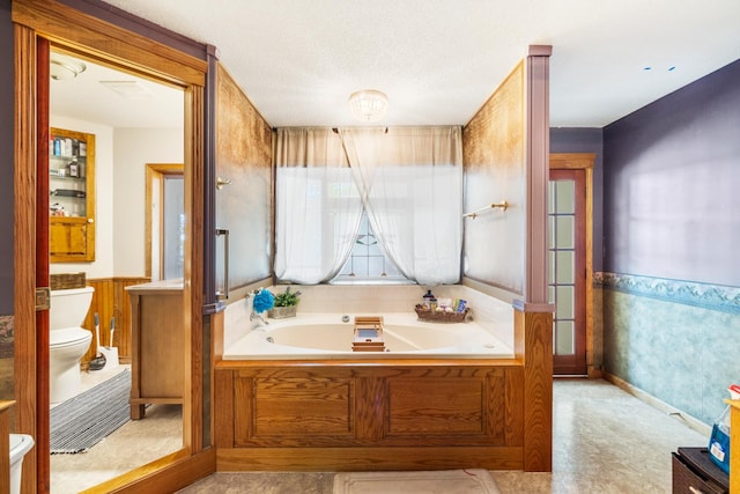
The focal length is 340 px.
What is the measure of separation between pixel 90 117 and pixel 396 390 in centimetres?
342

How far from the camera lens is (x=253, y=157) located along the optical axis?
2561 mm

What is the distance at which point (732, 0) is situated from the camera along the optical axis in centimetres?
149

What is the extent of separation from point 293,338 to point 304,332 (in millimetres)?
100

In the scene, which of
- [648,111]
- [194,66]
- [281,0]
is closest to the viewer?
[281,0]

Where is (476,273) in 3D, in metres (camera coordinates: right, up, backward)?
(0.84, -0.21, -2.71)

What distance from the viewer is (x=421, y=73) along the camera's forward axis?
6.82ft

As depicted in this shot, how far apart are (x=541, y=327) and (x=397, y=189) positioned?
5.36ft

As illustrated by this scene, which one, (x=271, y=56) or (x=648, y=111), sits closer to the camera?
(x=271, y=56)

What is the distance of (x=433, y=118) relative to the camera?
2.80 m

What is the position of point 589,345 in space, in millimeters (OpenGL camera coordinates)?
(2013, -903, -3166)

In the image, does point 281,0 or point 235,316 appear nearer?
point 281,0

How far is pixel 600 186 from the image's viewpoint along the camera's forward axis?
3160 mm

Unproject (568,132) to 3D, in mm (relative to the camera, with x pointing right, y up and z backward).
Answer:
(1818, 1050, -3160)

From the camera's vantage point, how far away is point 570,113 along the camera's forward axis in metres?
2.82

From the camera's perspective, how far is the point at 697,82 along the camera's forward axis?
2266mm

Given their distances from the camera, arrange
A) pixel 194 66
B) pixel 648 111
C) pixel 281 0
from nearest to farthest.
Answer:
pixel 281 0 < pixel 194 66 < pixel 648 111

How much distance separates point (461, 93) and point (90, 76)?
2508 mm

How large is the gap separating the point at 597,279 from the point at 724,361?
1.12 meters

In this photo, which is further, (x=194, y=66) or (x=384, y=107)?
(x=384, y=107)

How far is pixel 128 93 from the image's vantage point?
8.32 ft

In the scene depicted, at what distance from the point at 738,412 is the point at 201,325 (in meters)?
2.16

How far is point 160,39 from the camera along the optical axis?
1.69 meters
